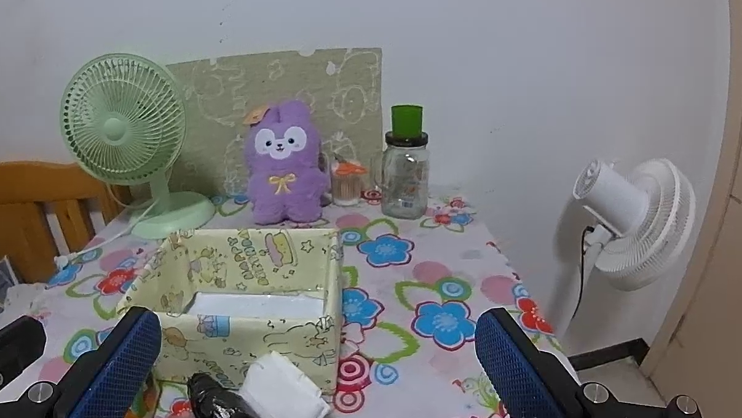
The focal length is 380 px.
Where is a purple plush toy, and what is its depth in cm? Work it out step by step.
Position in the image: (288, 184)
Endpoints: (247, 165), (318, 159)
Span in pixels = √((318 − 247)² + (165 − 159)²) = 71 px
Real span ≈ 12.6 cm
Depth = focal length × real span ÷ span in pixels = 380 × 12.6 ÷ 71 = 67.4 cm
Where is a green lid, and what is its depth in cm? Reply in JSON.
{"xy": [407, 118], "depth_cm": 57.8}
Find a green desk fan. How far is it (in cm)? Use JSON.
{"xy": [123, 124], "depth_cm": 49.7}
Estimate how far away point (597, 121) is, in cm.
67.3
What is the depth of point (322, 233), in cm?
41.4
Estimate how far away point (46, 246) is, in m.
0.832
